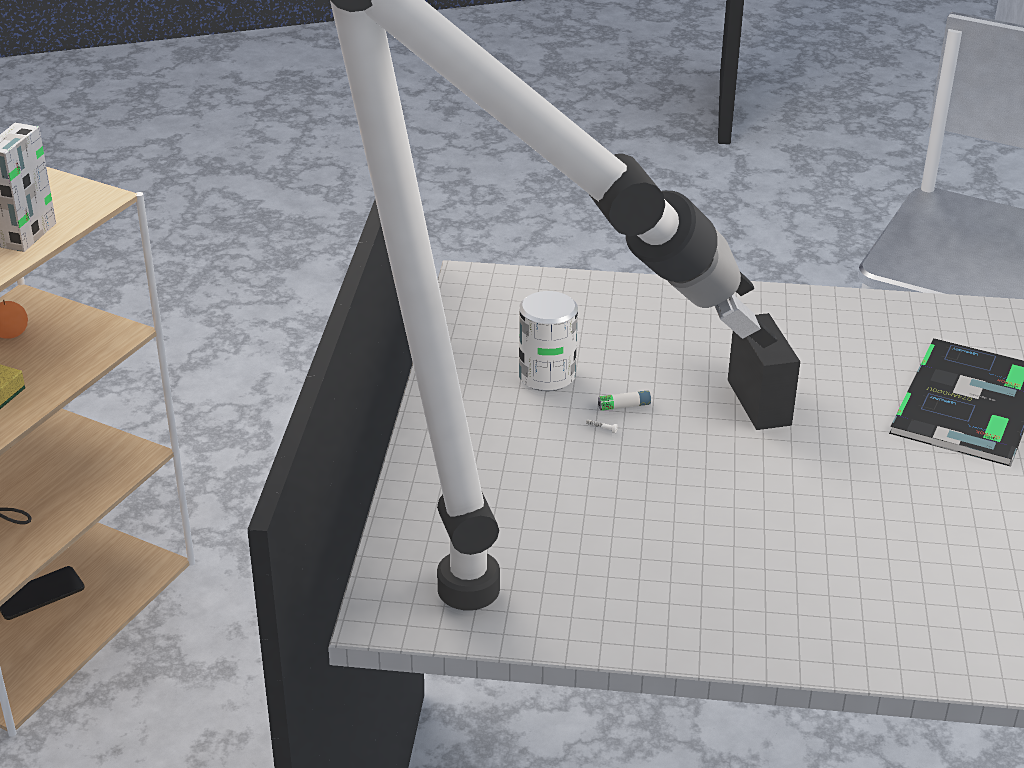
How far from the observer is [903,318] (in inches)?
87.44

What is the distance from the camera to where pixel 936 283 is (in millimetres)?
3144

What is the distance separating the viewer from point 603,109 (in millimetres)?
4806

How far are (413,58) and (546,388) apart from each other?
3.216 m

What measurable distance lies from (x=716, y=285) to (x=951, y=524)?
53.3cm

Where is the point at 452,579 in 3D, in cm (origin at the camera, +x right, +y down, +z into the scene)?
(-6.4, 20.9, 173.2)

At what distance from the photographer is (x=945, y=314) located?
7.316 feet

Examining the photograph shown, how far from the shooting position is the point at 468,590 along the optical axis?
172.2 cm

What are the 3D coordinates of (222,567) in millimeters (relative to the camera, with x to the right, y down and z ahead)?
(-562, 356, 3145)

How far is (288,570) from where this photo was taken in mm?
1710

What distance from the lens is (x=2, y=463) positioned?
2.958 metres

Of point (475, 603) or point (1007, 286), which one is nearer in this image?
point (475, 603)

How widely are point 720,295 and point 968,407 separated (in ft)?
2.077

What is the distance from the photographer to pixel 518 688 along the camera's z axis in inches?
113.73

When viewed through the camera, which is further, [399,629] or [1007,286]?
[1007,286]

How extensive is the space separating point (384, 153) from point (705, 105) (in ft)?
11.629

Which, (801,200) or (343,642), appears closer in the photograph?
(343,642)

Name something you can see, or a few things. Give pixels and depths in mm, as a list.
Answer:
- can (547, 340): 2025 mm
- book (965, 403): 2040 mm
